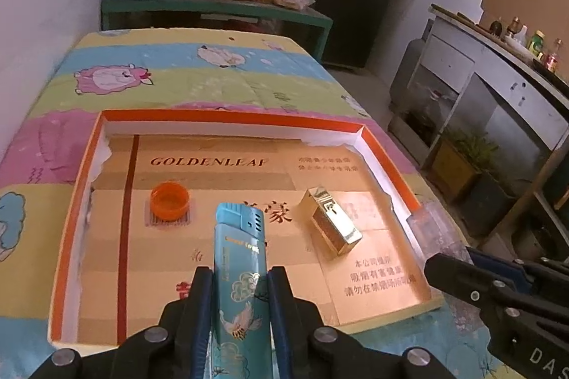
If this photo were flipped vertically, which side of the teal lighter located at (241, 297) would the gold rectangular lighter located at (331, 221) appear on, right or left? right
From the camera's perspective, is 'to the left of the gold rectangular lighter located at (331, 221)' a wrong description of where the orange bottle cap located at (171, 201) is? no
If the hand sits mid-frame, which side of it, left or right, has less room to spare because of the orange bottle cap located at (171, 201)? left
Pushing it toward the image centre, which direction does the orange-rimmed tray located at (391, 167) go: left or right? left
